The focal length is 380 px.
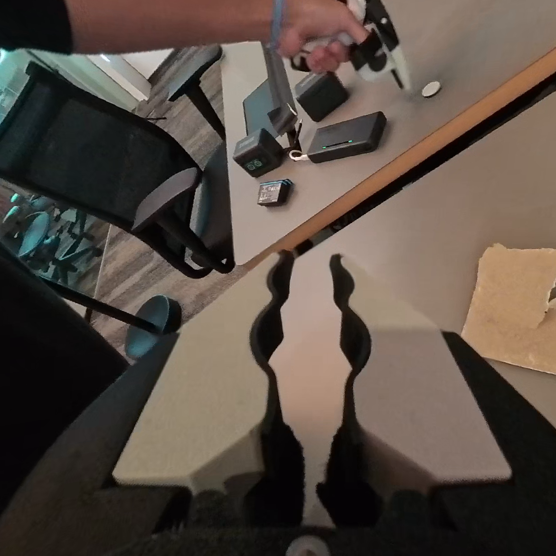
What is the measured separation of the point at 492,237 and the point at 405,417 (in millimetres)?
413

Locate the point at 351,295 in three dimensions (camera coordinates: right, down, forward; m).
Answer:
(0.022, 0.006, 0.107)

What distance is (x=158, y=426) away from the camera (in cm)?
7.3

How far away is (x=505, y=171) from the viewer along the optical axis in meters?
0.438

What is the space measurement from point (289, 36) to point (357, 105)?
0.199 meters

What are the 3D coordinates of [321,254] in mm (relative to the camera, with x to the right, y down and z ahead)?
(72, -33, 583)

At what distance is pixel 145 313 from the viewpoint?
2210mm

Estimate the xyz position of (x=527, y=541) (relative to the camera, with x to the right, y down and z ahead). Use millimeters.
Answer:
(36, 38, 49)

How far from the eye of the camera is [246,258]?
0.659 meters

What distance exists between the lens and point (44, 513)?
0.199 feet

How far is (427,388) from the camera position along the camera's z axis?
7.6 cm

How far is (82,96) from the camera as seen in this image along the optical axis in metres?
1.287

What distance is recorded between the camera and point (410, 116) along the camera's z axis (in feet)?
1.812

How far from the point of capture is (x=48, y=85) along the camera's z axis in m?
1.238
